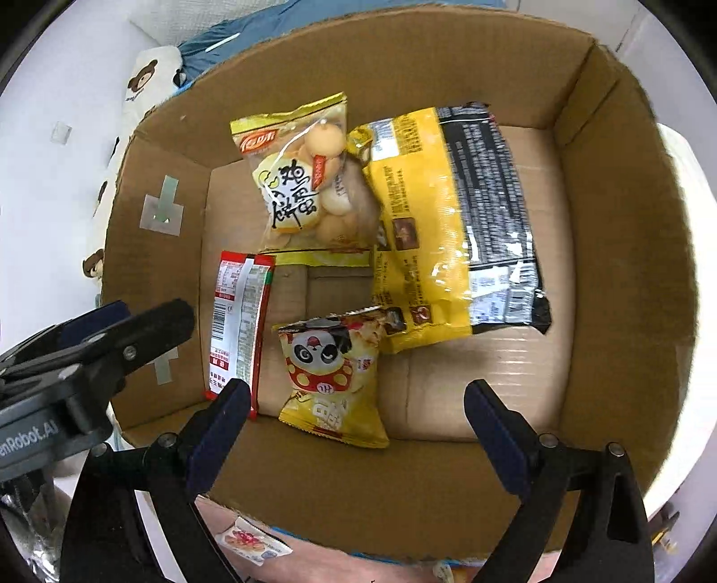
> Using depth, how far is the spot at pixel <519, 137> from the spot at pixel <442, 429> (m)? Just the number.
0.222
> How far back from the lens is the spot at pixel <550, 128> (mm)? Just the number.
138
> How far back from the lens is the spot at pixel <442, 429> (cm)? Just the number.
17.9
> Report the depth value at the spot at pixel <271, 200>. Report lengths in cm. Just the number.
17.8
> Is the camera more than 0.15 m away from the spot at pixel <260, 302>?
Yes
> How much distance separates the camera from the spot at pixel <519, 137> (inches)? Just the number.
6.0
